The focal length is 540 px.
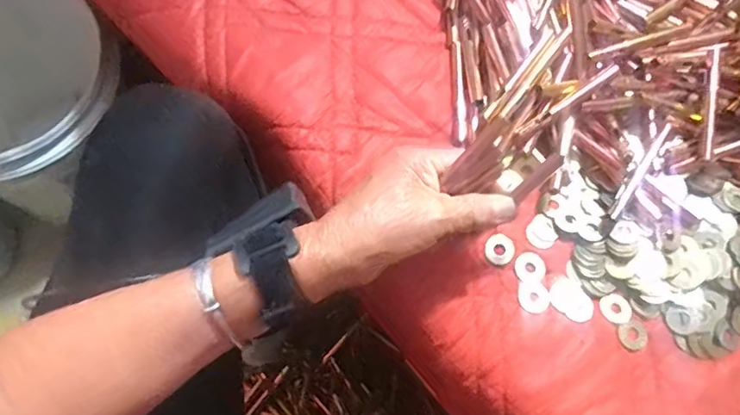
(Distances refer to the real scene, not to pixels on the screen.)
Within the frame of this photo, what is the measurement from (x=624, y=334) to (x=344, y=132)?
0.824 feet

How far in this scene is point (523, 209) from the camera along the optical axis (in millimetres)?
408

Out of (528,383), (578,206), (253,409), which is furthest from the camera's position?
(253,409)

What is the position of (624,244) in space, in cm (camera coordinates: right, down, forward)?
(18.5, 2.7, 39.4)

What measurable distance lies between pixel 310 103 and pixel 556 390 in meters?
0.273

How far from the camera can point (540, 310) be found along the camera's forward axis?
38.5cm

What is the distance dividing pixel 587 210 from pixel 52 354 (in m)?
0.362

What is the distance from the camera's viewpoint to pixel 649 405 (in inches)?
14.44

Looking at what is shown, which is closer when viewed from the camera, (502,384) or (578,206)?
(502,384)

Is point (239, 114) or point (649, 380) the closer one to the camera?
point (649, 380)

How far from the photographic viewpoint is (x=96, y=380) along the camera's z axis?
28.5 centimetres

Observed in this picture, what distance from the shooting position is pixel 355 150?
1.368 ft

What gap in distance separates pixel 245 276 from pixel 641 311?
0.283 meters

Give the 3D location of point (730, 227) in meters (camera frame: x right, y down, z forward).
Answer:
(0.262, 0.015, 0.395)

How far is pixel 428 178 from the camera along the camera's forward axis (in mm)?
324

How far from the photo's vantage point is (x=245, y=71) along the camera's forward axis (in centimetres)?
43.2

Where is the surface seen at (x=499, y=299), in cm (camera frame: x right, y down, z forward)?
(9.3, 6.6, 38.8)

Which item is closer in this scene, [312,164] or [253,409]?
[312,164]

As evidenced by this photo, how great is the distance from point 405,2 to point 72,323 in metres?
0.353

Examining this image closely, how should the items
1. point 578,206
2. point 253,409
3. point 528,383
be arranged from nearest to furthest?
point 528,383 < point 578,206 < point 253,409

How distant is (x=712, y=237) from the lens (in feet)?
1.290

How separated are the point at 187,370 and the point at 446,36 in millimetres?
326

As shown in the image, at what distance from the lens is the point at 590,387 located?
0.367m
